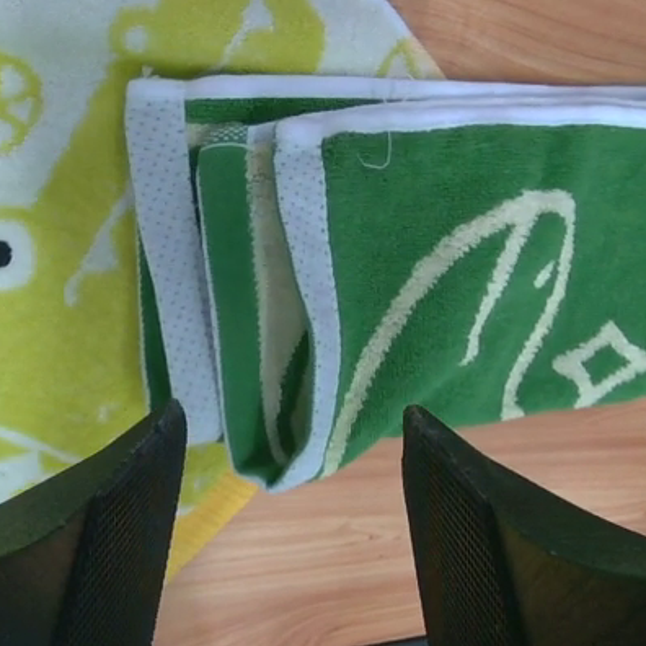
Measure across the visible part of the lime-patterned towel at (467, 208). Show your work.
True size ≈ 12.2 cm
Endpoints: (467, 84), (467, 423)
Size in pixels = 423 − 84 = 339 px
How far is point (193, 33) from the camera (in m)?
0.174
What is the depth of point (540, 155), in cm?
20.7
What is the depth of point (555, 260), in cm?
22.9
